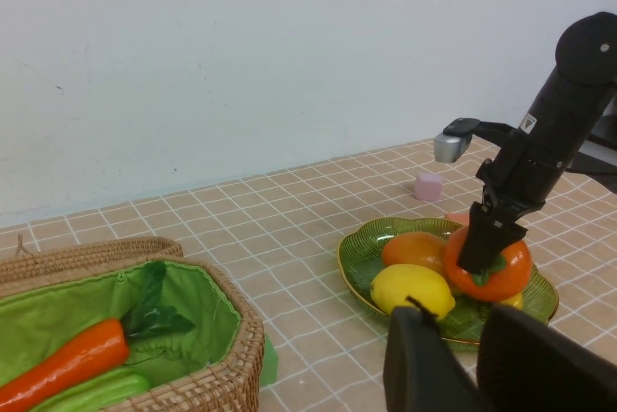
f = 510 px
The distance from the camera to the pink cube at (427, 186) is 87 centimetres.
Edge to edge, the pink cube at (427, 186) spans 5 centimetres.
